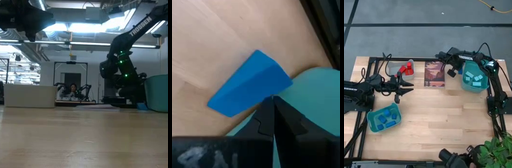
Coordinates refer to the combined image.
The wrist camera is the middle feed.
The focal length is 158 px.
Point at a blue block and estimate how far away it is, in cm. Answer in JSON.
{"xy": [246, 84], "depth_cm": 12.3}
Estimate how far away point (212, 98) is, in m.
0.121
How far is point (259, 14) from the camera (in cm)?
10.7
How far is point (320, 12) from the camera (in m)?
0.110
